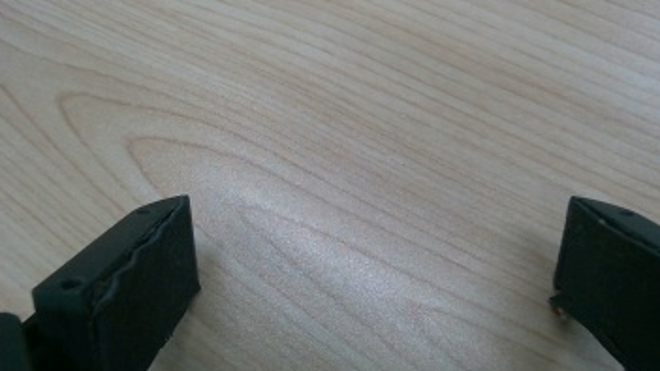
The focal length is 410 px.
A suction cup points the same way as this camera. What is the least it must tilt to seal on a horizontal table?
25°.
